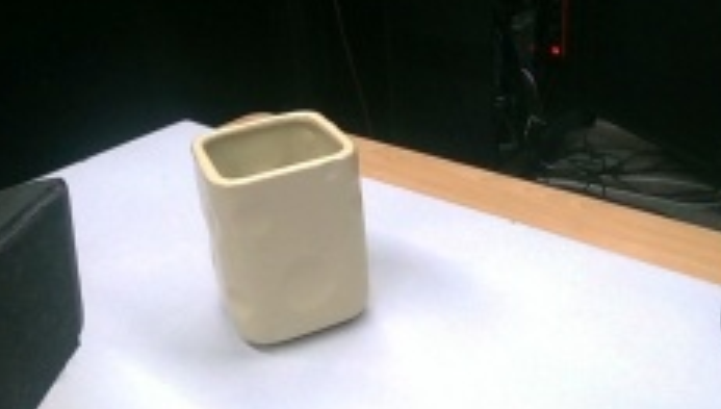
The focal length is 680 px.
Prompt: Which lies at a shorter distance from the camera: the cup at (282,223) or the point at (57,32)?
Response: cup at (282,223)

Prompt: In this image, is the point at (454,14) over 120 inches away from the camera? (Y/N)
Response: N.

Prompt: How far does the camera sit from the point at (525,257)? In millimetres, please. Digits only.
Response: 463

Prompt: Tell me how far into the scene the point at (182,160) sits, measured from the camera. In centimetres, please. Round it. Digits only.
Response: 65

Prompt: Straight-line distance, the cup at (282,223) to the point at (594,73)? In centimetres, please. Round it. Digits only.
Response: 207

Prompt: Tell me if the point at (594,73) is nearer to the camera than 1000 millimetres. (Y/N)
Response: N.

